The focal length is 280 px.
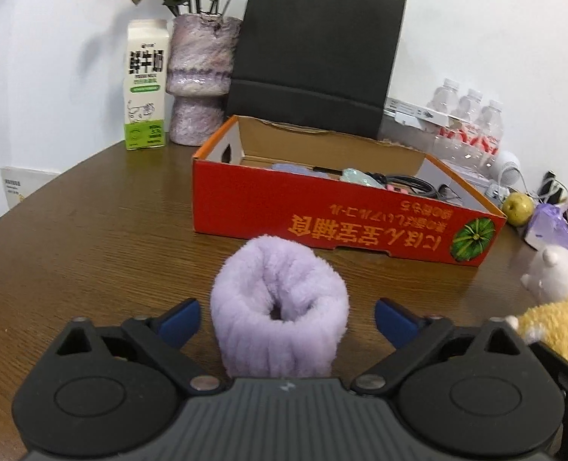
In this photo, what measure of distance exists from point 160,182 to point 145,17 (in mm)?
448

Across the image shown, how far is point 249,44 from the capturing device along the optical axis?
0.38 m

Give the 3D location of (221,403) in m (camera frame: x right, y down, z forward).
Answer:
(-0.014, 0.037, 0.052)

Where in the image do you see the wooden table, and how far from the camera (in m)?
(93, 244), 0.213 m

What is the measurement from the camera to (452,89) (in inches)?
17.29

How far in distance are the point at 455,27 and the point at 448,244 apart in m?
0.49

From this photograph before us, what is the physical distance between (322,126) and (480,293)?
339 mm

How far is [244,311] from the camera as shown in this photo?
12.1 cm

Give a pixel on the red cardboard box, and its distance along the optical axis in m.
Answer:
(328, 221), 0.243 m

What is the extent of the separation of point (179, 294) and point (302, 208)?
0.12 meters

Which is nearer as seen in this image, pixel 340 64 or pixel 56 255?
pixel 56 255

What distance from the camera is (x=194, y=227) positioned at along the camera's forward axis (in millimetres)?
251

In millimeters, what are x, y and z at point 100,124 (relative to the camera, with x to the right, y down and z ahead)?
(-468, -270, 573)

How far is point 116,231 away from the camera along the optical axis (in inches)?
9.26

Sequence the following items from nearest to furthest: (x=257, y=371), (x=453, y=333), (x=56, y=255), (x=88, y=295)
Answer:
(x=453, y=333)
(x=257, y=371)
(x=88, y=295)
(x=56, y=255)

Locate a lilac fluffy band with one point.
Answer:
(279, 312)

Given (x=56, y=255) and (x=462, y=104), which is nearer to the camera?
(x=56, y=255)

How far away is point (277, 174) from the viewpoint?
0.22 m

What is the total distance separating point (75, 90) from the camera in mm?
523

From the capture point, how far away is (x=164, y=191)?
31.5cm
